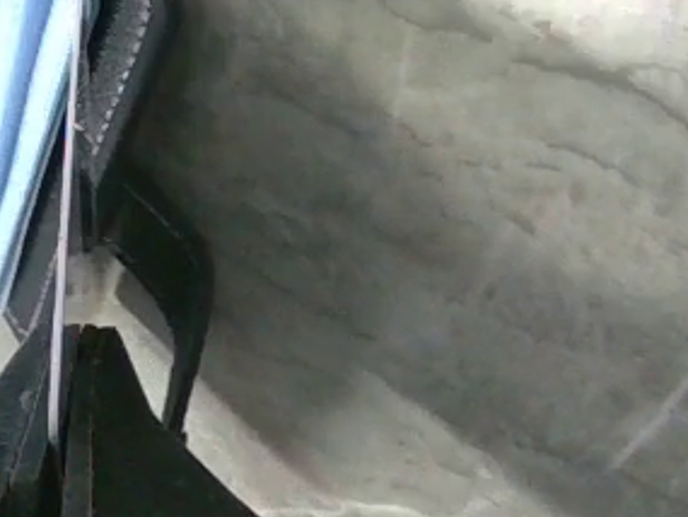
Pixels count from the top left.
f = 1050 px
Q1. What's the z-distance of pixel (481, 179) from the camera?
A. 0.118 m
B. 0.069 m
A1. A

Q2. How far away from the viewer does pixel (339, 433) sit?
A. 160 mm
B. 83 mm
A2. A

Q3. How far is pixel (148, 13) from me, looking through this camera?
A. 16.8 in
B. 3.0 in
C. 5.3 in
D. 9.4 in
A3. C

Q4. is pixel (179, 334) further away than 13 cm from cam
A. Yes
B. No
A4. A

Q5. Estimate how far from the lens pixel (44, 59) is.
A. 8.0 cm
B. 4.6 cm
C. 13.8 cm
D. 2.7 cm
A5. C

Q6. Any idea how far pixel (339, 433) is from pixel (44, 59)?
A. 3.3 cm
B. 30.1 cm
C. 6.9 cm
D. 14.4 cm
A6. C

